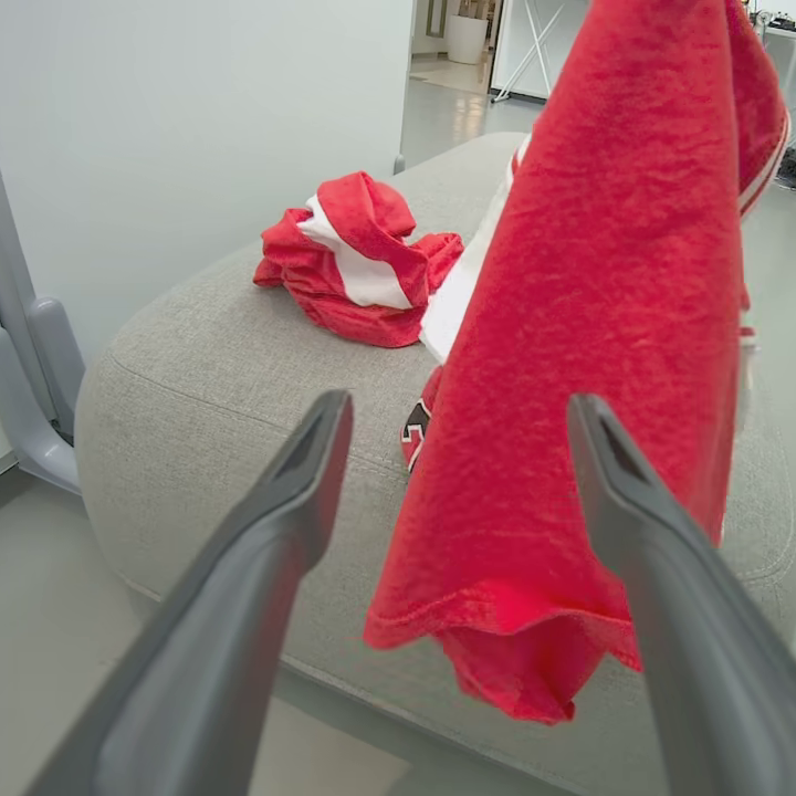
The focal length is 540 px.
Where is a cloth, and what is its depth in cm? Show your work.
Location: (357, 278)
Edge pixels: (319, 324), (393, 189)
Apparent size = √((393 − 319)² + (324 − 189)²) = 154 px
Real size ≈ 11.3 cm
Distance = focal length × real size / apparent size = 540 × 11.3 / 154 = 39.6 cm
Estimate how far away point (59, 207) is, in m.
0.585
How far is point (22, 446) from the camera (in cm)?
60.9
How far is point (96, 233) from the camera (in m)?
0.640
